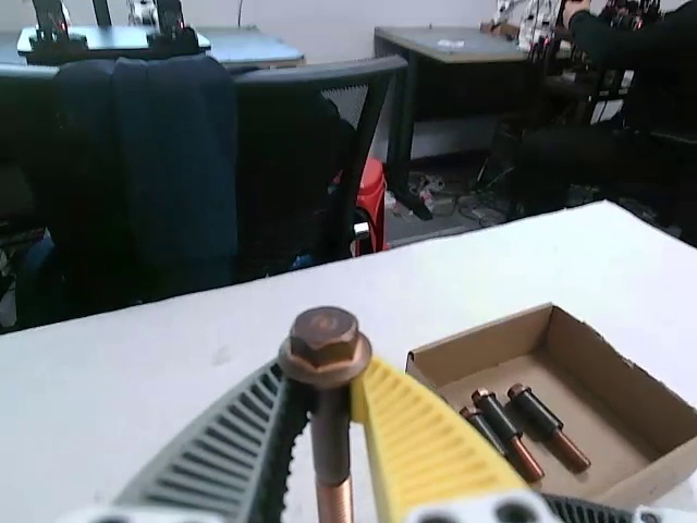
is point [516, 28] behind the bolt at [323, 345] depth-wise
Yes.
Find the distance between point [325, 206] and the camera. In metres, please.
About 0.746 m.
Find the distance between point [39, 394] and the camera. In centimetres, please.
Its depth is about 37.3 cm.
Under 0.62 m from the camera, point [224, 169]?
Yes.
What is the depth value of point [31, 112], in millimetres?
I'd say 457 mm.
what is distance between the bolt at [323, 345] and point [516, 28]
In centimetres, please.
Best guess: 245.7 cm.
